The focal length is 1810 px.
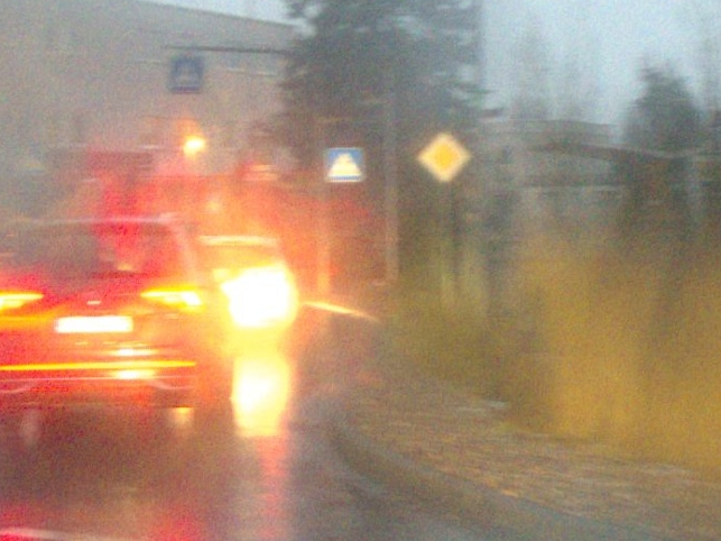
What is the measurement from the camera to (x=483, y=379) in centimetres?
1593

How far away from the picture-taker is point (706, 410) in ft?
36.3

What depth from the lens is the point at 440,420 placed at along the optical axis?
13384mm

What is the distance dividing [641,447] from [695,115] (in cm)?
1493

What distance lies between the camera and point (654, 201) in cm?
2544

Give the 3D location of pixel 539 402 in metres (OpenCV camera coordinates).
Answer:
(1.28, 0.89, 12.96)

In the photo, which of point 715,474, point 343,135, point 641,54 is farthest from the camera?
point 343,135

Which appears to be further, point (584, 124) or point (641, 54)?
point (584, 124)

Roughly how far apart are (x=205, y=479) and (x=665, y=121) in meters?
13.8

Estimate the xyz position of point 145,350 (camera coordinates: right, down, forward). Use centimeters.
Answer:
(-156, 55, 1312)

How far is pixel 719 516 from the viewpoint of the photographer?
898 centimetres

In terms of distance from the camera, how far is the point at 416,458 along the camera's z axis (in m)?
11.5

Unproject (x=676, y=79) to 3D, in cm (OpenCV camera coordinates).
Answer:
(455, -262, 2600)

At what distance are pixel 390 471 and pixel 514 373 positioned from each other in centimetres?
429

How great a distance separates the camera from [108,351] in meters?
13.1

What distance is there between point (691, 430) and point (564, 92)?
57.2 feet

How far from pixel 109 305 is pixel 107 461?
1.08m

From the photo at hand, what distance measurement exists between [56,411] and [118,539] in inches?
38.9

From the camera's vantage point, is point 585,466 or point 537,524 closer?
point 537,524

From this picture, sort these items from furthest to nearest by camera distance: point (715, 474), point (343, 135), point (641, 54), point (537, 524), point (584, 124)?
point (343, 135) → point (584, 124) → point (641, 54) → point (715, 474) → point (537, 524)

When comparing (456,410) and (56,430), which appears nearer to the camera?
(56,430)

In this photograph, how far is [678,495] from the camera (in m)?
9.69

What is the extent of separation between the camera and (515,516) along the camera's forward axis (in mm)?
9365
